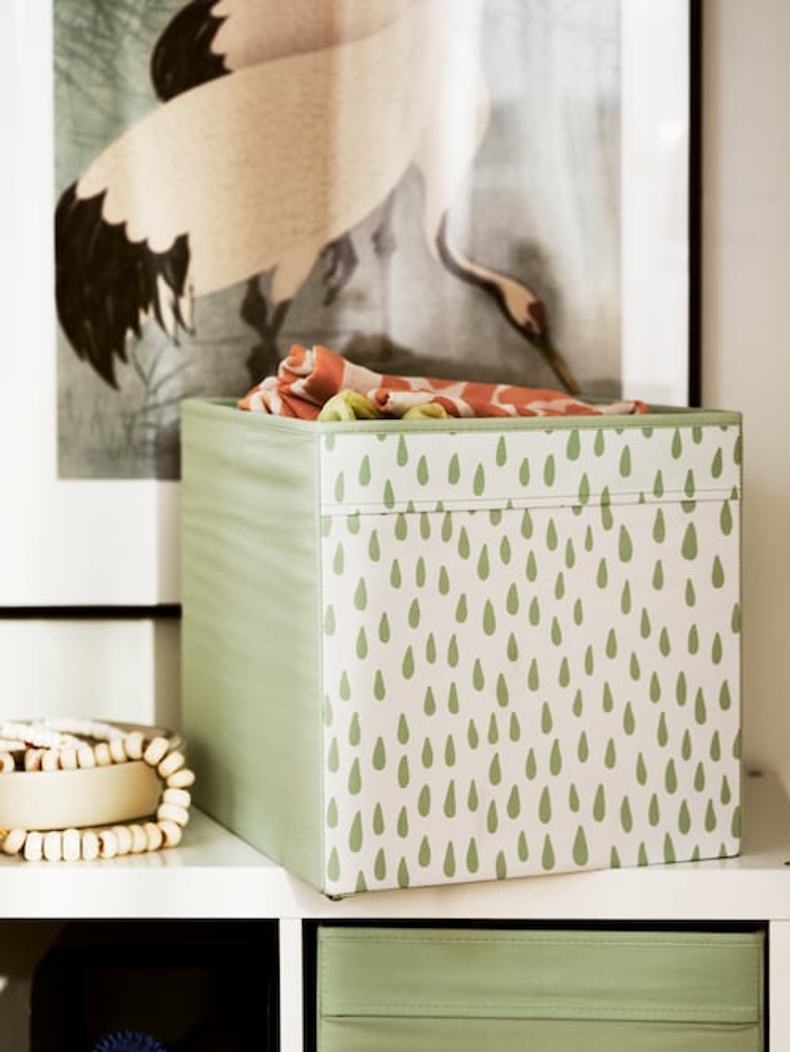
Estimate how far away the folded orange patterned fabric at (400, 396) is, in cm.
211.0
